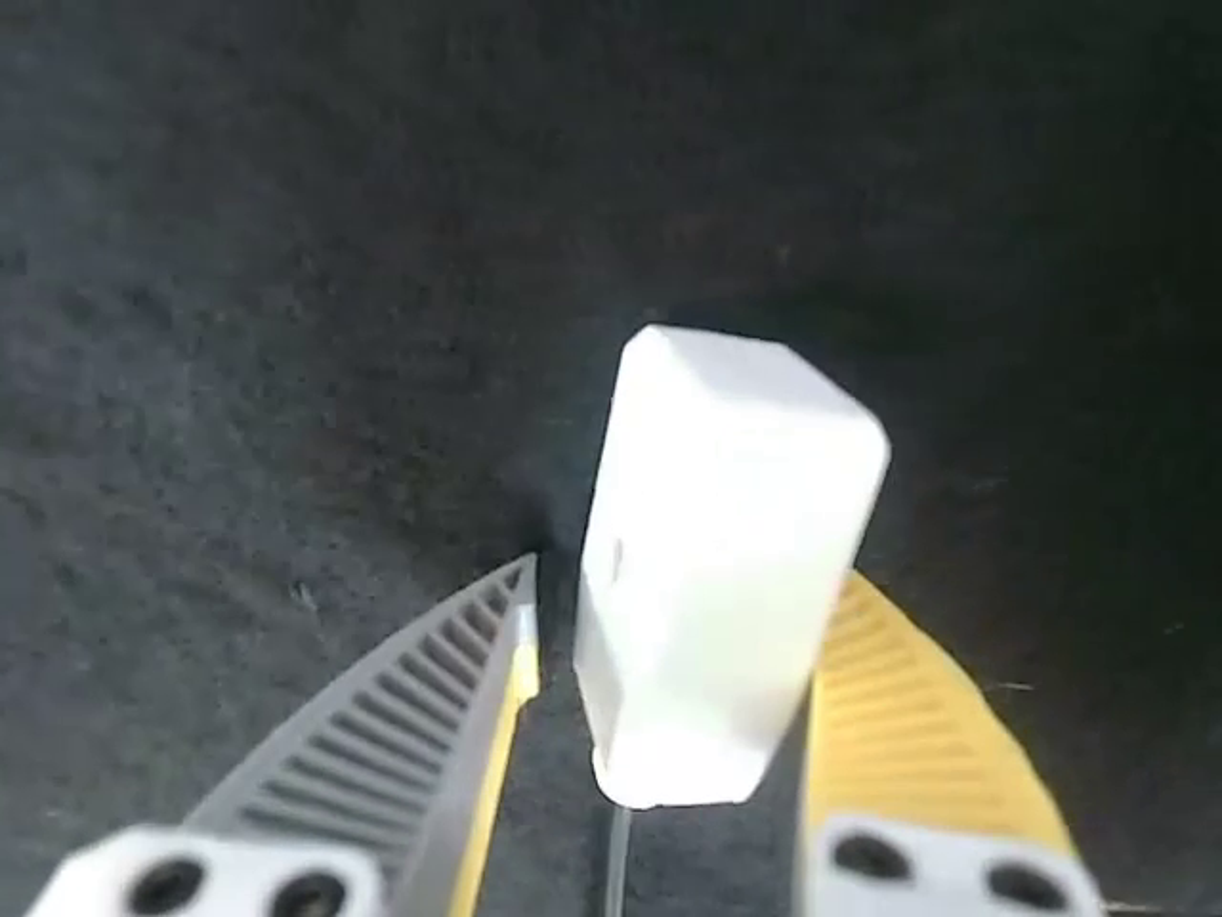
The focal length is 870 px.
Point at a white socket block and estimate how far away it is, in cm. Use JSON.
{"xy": [739, 469], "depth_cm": 8.0}
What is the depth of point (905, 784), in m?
0.082
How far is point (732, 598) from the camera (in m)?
0.087
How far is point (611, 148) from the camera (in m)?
0.099
